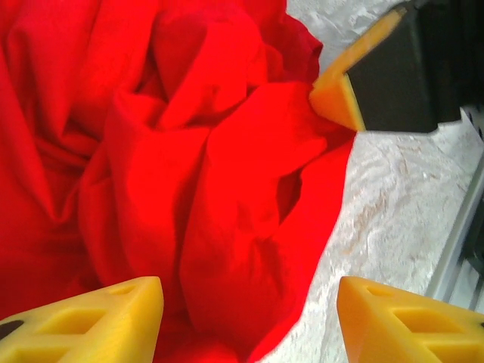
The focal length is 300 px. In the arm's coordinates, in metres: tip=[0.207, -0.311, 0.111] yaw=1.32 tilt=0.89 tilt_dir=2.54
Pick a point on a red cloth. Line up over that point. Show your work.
Red cloth: pixel (167, 153)
Where the gripper would land: (219, 294)
Error right in the image ~ -0.028 m
Error up in the image ~ 0.050 m
Image right, in the arm's axes = (cos(yaw), sin(yaw)) = (cos(1.32), sin(1.32)) = (0.248, 0.969)
Image up, in the arm's axes = (-sin(yaw), cos(yaw)) = (-0.969, 0.248)
Move = error right * image right + error up * image up = -0.028 * (0.248, 0.969) + 0.050 * (-0.969, 0.248) = (-0.055, -0.015) m
New position = tip + move = (0.207, -0.311) + (-0.055, -0.015) = (0.152, -0.326) m
Distance to move = sqrt((-0.055)**2 + (-0.015)**2) = 0.057 m
Already lined up (within 0.02 m)? 0.057 >= 0.02, so no
